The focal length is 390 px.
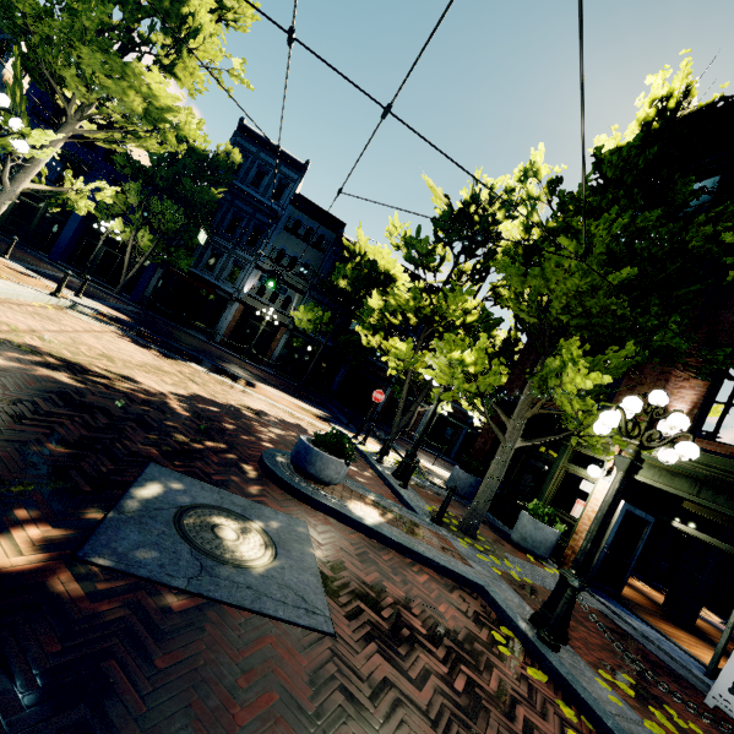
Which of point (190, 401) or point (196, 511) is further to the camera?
point (190, 401)

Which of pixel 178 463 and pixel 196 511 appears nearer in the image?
pixel 196 511

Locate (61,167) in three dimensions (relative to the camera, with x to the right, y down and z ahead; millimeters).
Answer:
(-19107, -12499, 24791)

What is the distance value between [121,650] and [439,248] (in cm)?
1487

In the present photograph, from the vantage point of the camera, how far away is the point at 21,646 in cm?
197

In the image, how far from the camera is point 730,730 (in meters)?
3.23

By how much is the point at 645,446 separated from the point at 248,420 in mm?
7737

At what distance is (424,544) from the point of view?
6365 millimetres

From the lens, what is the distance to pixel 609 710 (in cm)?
406

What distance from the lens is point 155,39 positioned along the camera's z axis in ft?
31.0

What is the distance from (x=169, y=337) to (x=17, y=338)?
11084mm

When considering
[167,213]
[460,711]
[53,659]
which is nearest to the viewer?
[53,659]

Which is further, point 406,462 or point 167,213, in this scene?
point 167,213

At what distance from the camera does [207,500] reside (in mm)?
4412

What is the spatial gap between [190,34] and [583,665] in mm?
13574

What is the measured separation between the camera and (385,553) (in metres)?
5.58

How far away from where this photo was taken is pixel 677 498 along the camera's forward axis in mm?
9109

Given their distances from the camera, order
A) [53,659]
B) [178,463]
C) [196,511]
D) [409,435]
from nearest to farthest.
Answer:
[53,659], [196,511], [178,463], [409,435]

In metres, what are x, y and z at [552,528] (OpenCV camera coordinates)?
(4.62, 4.05, 9.74)

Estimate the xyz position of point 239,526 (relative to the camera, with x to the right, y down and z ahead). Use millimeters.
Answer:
(-1370, 1711, 4208)

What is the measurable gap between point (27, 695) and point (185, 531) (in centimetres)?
184

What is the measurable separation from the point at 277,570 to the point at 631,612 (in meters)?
9.33

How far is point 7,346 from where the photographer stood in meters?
6.08
